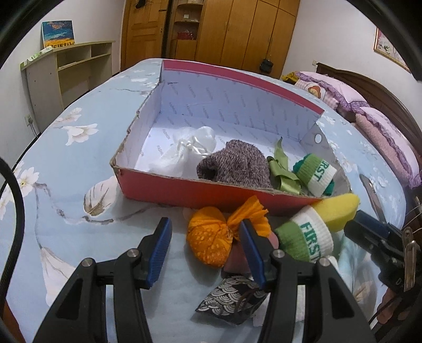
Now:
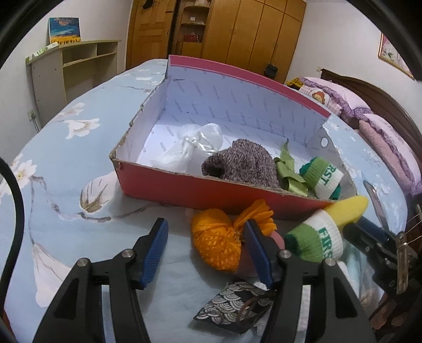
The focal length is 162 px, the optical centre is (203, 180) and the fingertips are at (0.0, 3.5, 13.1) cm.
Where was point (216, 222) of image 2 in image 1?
[209, 219]
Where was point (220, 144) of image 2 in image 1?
[213, 147]
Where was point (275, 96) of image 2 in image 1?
[267, 95]
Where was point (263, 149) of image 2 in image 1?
[256, 149]
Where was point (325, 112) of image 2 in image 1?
[318, 108]
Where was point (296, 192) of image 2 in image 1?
[288, 190]
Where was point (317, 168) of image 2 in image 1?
[310, 165]
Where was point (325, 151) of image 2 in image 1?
[318, 147]
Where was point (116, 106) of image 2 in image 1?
[113, 110]
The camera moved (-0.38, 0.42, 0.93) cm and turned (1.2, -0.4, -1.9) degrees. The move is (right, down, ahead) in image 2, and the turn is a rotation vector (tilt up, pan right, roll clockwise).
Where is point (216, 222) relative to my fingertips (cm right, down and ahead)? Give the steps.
In image 1: (209, 219)
Lens distortion: small
Without the rotation = (209, 219) rotated by (-1.2, 0.4, 1.9) degrees = (209, 223)
Shift in x = 209 - 216 = -7 px, too small to triangulate
Estimated depth: about 11.6 cm
Right of the camera = (x - centre x) * depth / focal length = (216 - 203) * 11.6 / 162 = 0.9 cm
Down from the camera = (y - centre y) * depth / focal length = (222 - 180) * 11.6 / 162 = 3.0 cm
From the fingertips = (right, down, depth) - fingertips = (0.9, 3.0, 11.6) - (0.0, 3.5, 13.1) = (0.9, -0.5, -1.5) cm
Between the fingers? yes
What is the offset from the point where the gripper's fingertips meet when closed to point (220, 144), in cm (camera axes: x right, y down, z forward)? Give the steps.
In image 1: (213, 147)
Lens distortion: small
Without the rotation = (213, 147) rotated by (-1.2, 0.4, 1.9) degrees = (215, 151)
Shift in y = 151 - 144 = 7 px, too small to triangulate
Estimated depth: about 14.4 cm
Right of the camera = (x - centre x) * depth / focal length = (220 - 203) * 14.4 / 162 = 1.5 cm
Down from the camera = (y - centre y) * depth / focal length = (144 - 180) * 14.4 / 162 = -3.2 cm
From the fingertips = (right, down, depth) - fingertips = (1.5, -3.2, 14.4) - (0.0, 3.5, 13.1) = (1.5, -6.7, 1.3) cm
Between the fingers? no
